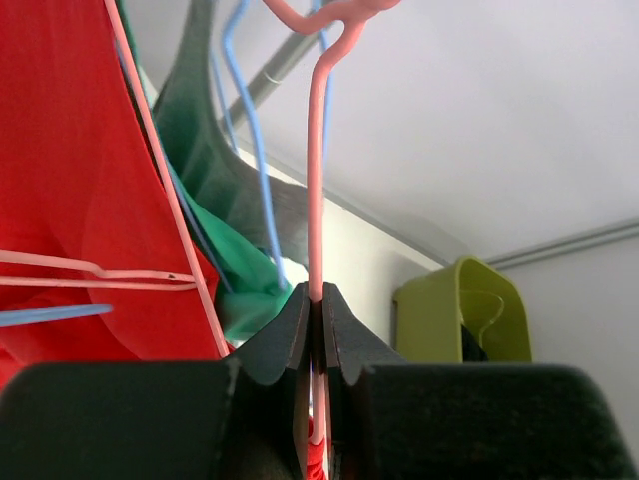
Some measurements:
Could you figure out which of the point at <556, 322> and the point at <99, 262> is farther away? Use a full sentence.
Depth comparison of the point at <556, 322> and the point at <99, 262>: the farther is the point at <556, 322>.
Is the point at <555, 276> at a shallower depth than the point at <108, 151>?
no
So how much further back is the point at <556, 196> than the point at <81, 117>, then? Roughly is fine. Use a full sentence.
The camera's distance to the point at <556, 196> is greater than its distance to the point at <81, 117> by 56 centimetres.
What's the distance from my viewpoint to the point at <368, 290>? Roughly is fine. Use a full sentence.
From the viewpoint of this photo, the point at <368, 290> is 79 centimetres away.
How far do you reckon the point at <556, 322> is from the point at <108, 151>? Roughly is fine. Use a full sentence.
From the point at <556, 322> to the point at <108, 151> it is 94 centimetres.
